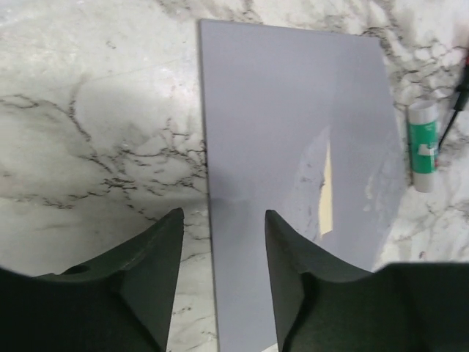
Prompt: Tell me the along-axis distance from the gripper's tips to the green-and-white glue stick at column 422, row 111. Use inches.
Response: 4.1 in.

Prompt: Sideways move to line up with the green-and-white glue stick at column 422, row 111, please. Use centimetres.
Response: 15.4 cm right.

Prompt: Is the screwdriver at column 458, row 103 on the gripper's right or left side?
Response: Right.

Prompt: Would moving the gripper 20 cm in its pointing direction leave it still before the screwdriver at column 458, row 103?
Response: Nope.

